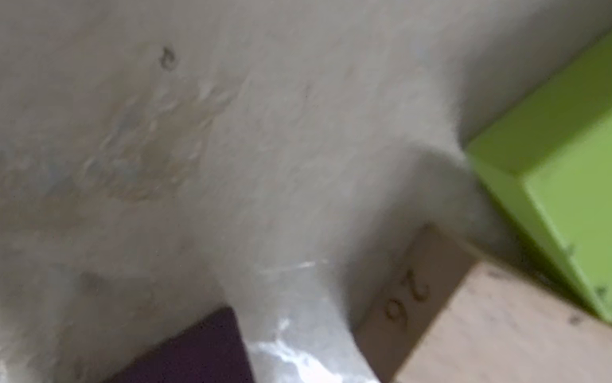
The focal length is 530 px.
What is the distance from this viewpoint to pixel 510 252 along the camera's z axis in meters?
0.105

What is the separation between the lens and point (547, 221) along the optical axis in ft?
0.284

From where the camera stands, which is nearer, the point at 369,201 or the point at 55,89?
the point at 55,89

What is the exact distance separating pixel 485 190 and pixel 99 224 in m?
0.064

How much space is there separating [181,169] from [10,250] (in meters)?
0.032

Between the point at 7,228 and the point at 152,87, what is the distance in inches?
1.29

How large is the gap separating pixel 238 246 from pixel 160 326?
0.78 inches

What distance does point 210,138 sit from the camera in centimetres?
8.4

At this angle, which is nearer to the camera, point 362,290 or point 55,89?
point 55,89

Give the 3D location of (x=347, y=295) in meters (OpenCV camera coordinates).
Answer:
(0.006, 0.017, 0.100)

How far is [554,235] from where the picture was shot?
8.8cm

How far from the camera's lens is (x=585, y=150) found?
0.084 metres

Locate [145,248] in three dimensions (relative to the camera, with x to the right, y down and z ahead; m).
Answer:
(-0.027, 0.009, 0.087)

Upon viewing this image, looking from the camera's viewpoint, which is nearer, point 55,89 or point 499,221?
point 55,89

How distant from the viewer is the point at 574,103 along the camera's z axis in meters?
0.088

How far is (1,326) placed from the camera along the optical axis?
8.4 centimetres

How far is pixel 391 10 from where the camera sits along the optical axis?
0.283ft

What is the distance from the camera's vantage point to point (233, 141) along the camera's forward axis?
0.086 meters

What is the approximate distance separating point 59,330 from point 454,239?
2.63 inches

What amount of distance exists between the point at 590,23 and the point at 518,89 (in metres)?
0.013

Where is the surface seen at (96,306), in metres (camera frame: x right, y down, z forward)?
(-0.037, 0.019, 0.088)
